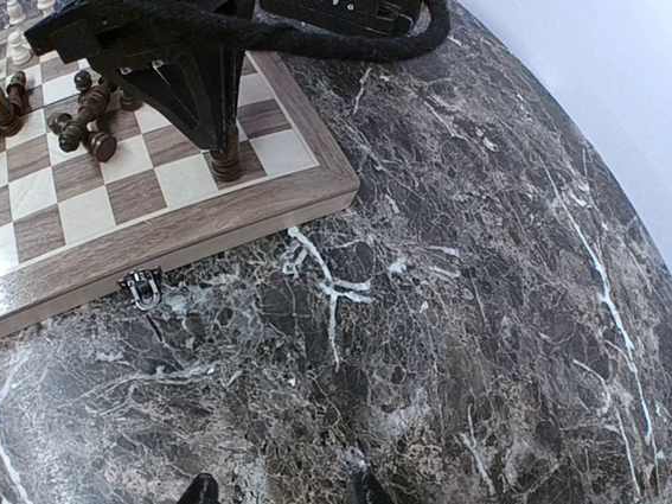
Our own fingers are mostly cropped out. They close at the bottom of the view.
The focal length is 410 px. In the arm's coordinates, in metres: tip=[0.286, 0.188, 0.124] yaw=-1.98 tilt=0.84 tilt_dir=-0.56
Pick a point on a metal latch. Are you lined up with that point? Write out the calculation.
Metal latch: pixel (142, 285)
Where the gripper would land if lowered straight down: (250, 465)
Error right in the image ≈ -0.063 m
Error up in the image ≈ 0.095 m
Image right, in the arm's axes = (cos(yaw), sin(yaw)) = (cos(-1.98), sin(-1.98)) = (-0.398, -0.917)
Image up, in the arm's axes = (-sin(yaw), cos(yaw)) = (0.917, -0.398)
Move = error right × image right + error up × image up = -0.063 × (-0.398, -0.917) + 0.095 × (0.917, -0.398) = (0.112, 0.020) m
Goal = tip + move = (0.286, 0.188) + (0.112, 0.020) = (0.398, 0.208) m
Distance to move = √(0.112² + 0.020²) = 0.114 m
Lined up (within 0.02 m)? 0.114 ≥ 0.02, so no
